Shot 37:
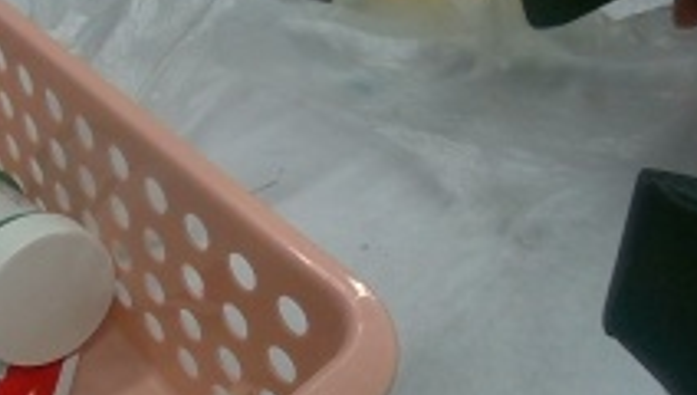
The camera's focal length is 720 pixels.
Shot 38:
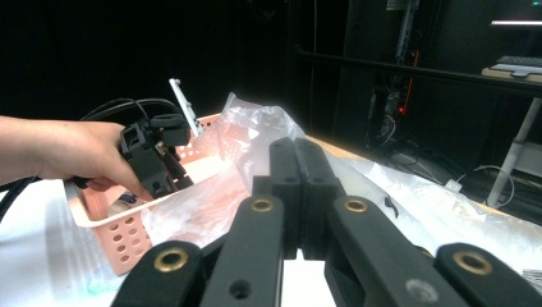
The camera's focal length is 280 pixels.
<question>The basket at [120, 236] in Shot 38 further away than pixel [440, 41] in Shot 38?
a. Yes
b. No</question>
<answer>b</answer>
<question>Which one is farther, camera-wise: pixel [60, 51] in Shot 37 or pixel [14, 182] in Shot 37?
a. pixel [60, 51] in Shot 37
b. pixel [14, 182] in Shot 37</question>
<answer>b</answer>
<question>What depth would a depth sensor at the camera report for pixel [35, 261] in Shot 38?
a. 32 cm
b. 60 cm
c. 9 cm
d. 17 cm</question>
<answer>a</answer>
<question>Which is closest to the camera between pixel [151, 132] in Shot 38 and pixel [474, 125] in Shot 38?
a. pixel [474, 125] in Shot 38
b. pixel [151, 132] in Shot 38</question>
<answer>b</answer>
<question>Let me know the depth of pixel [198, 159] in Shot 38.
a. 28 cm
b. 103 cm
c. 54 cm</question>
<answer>c</answer>
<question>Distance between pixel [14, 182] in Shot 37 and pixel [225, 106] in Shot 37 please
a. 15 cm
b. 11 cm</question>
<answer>b</answer>
